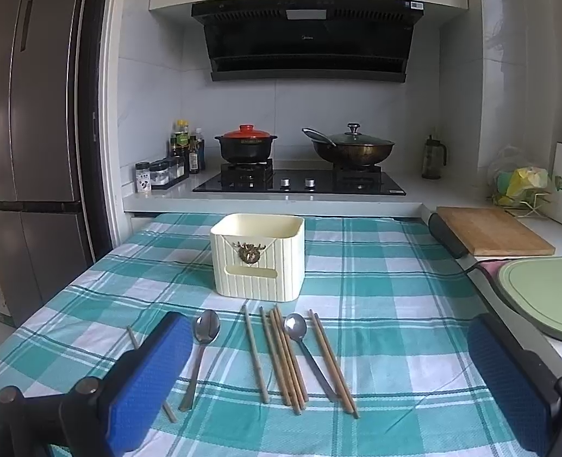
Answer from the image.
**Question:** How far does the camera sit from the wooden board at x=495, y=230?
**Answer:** 68.4 centimeters

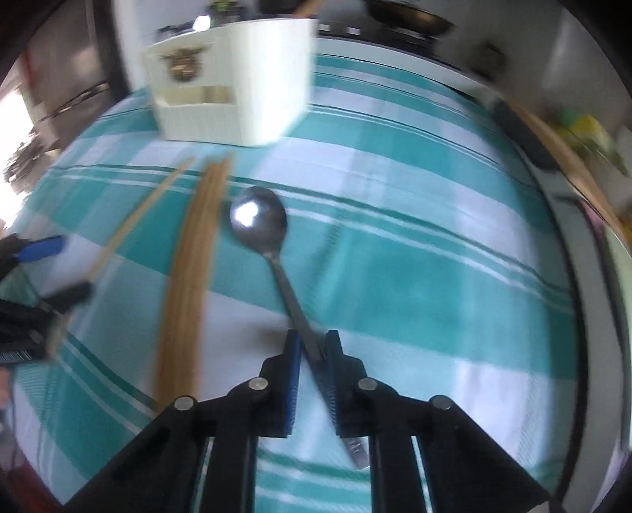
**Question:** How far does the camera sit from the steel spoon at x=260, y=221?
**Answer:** 14.5 centimeters

